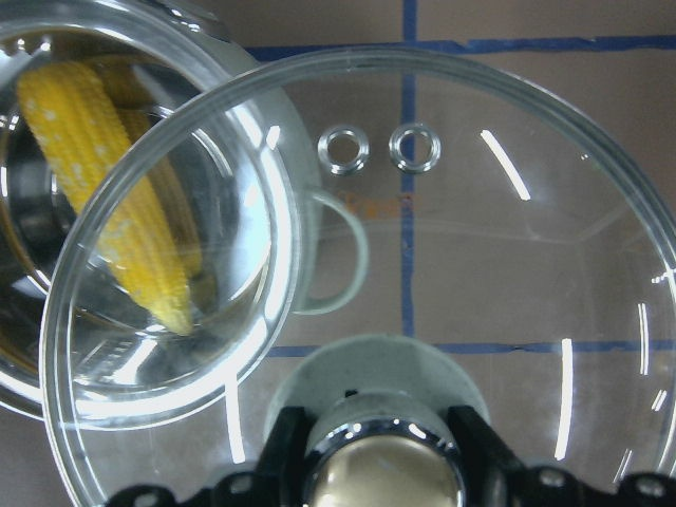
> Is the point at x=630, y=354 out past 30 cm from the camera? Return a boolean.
True
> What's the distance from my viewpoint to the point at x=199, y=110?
17.9 cm
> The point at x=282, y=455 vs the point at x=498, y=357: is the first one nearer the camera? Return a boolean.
True
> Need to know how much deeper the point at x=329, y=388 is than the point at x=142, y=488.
4.0 cm
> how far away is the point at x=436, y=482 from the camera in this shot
10.9 cm
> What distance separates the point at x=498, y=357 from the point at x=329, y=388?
32.3 cm
